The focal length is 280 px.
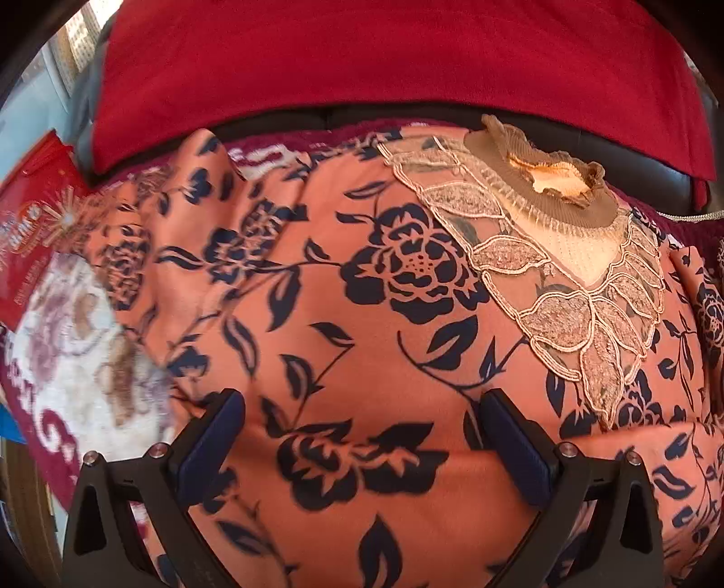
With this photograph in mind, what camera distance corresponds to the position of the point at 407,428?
100 mm

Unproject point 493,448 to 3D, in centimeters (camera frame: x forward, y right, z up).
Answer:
(8.9, 5.2, -5.4)

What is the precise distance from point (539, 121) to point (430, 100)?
0.130 metres

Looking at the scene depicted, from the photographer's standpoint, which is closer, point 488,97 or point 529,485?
point 529,485

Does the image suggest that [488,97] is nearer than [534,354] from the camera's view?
No

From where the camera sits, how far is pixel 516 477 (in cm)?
7.1

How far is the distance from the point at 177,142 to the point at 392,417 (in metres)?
0.454

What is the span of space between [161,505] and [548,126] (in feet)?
1.336

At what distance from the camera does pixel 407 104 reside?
24.2 cm

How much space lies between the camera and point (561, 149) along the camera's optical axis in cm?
21.8

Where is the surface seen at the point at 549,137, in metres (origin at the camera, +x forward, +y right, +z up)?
(0.217, 0.217, 0.199)

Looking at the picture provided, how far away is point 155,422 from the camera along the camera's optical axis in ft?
0.410

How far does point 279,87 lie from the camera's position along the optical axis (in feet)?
0.810

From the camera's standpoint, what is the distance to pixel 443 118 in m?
0.242

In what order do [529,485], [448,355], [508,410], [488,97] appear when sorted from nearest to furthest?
[529,485] → [508,410] → [448,355] → [488,97]

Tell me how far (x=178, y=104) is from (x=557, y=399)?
524 millimetres

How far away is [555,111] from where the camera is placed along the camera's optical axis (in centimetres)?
19.7
